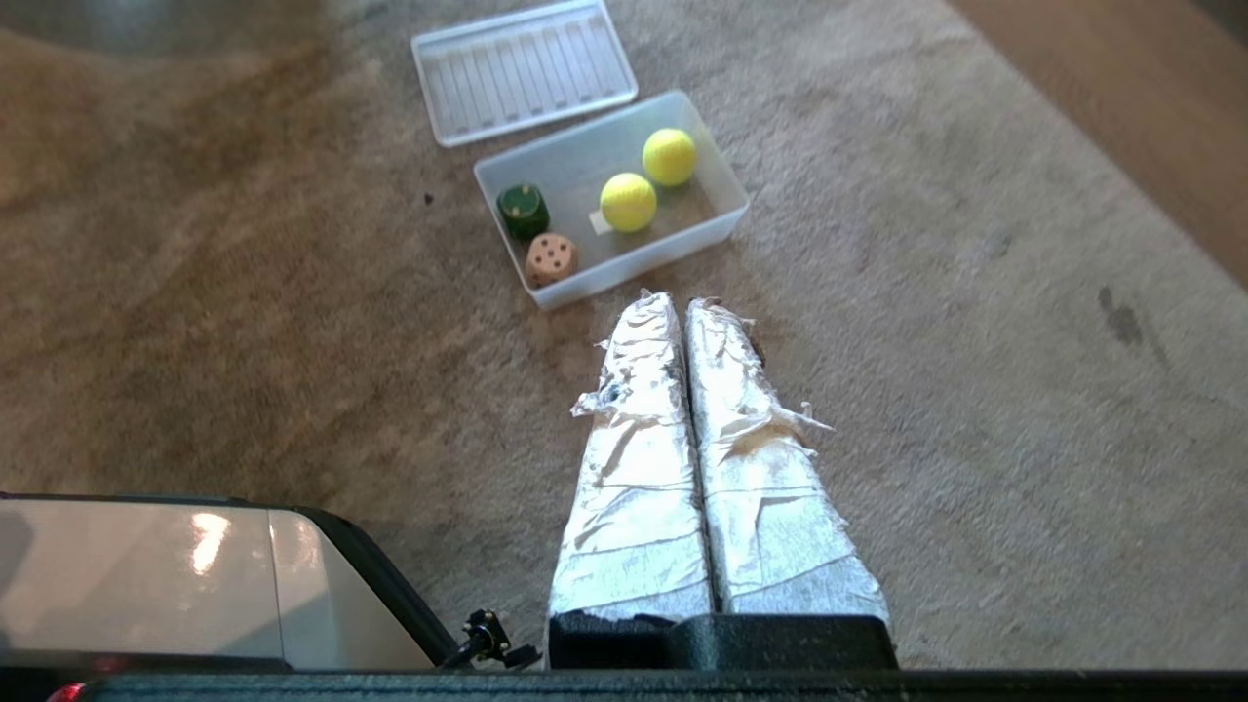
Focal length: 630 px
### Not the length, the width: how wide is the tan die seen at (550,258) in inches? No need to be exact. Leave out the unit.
2

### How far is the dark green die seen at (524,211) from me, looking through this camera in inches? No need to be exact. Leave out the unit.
28

